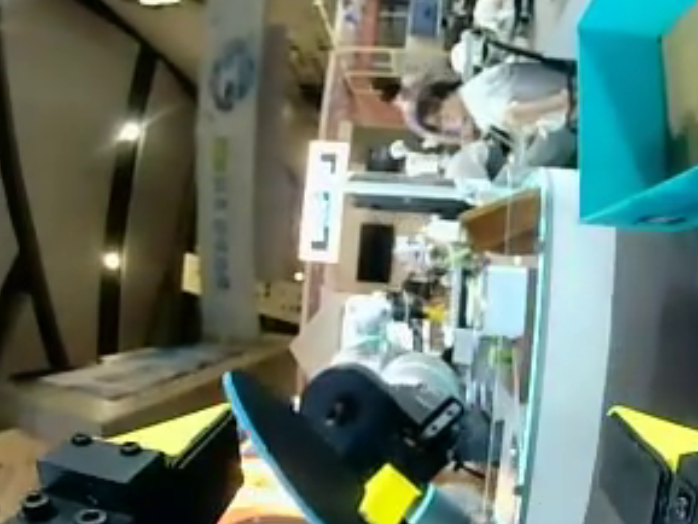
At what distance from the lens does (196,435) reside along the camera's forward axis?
93 millimetres

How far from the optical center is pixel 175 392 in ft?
19.231

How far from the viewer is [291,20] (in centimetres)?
629.5

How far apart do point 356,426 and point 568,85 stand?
200.0 cm

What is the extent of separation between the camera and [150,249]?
715.2 cm

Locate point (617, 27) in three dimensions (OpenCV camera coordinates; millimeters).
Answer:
(371, -332, 590)

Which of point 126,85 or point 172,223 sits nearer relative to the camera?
point 126,85

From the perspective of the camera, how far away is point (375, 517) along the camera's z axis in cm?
24.6

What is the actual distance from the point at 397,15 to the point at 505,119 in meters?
4.784

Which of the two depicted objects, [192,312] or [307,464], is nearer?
[307,464]

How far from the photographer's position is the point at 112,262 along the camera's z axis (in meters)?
6.468

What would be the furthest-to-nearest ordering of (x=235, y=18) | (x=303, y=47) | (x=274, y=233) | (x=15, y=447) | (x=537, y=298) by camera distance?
1. (x=274, y=233)
2. (x=303, y=47)
3. (x=235, y=18)
4. (x=15, y=447)
5. (x=537, y=298)

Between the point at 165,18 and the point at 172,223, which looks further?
the point at 172,223

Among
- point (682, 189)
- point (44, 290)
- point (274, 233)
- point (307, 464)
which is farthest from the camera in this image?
point (274, 233)

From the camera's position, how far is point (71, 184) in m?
5.681

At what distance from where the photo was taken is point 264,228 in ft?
23.617

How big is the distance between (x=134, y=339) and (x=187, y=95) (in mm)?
3720

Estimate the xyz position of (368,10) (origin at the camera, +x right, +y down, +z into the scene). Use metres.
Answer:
(0.177, -3.271, 6.082)

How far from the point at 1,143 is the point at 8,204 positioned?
675 millimetres

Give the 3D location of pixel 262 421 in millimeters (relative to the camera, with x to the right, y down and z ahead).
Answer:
(-42, 75, 231)

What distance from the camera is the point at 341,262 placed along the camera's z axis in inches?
275.27

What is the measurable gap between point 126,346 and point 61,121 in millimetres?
3215

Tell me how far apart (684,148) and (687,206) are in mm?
194
